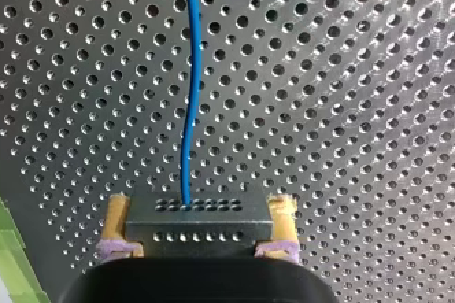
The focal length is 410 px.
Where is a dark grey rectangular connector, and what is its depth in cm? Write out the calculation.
Pixel: (211, 228)
Opposite edges: (126, 224), (272, 224)
Size in the image = 272 − 126 = 146 px
Actual size ≈ 3.9 cm
Distance from the camera = focal length × actual size ÷ size in the image = 410 × 3.9 ÷ 146 = 11.0 cm
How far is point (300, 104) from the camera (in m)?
0.319
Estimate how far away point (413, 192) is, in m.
0.354
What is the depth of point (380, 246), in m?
0.392
